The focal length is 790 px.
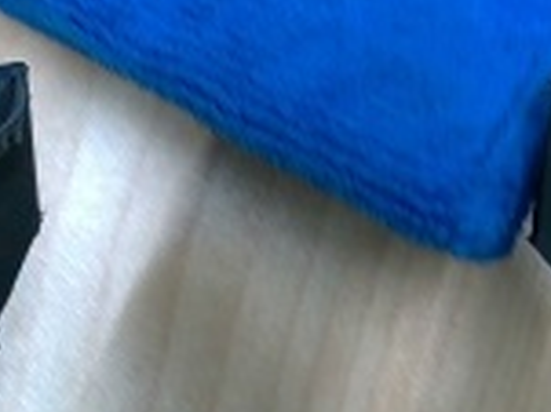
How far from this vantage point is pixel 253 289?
0.385ft

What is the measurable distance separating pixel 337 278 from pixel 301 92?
2.7 centimetres

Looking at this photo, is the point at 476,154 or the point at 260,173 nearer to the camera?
the point at 476,154

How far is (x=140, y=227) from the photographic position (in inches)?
4.80

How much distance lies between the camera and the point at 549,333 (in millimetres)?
111

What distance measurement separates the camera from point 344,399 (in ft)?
0.37

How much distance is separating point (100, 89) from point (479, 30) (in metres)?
0.06

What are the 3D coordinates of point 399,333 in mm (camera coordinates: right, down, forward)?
(17, 18, 113)

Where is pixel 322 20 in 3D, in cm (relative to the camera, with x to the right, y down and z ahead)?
(0.7, -2.8, 11.7)

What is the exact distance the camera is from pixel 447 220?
0.11 m

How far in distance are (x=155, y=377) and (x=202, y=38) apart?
5.0 cm

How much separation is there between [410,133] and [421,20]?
1.9 cm

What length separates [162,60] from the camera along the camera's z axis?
4.57 inches

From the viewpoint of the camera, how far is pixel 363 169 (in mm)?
110

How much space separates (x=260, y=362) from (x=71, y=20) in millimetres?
59

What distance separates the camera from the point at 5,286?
0.09 metres

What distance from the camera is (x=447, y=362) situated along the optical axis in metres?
0.11

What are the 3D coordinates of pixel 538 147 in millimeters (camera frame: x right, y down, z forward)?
(32, -7, 99)
